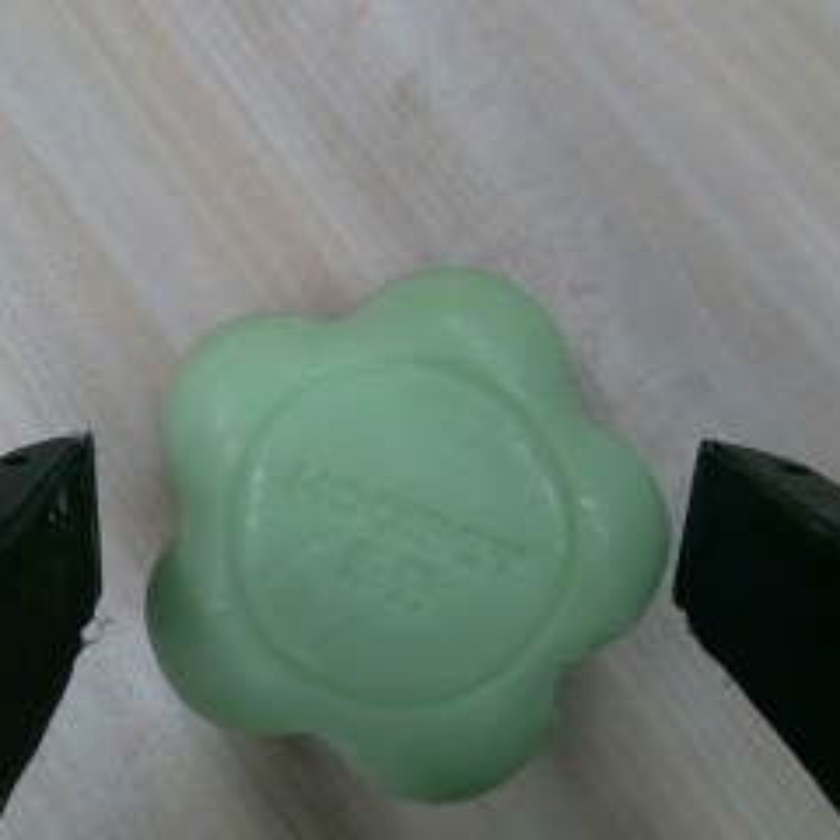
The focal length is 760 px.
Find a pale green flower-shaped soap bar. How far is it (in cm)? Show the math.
Pixel: (414, 551)
Opposite edges: (390, 790), (428, 270)
Apparent span = sqrt((428 - 390)^2 + (790 - 270)^2) = 521 px
Real span ≈ 6.1 cm
Distance = focal length * real span / apparent span = 760 * 6.1 / 521 = 8.9 cm
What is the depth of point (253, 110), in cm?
12.3
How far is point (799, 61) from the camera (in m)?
0.122
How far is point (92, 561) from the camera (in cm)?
8.9
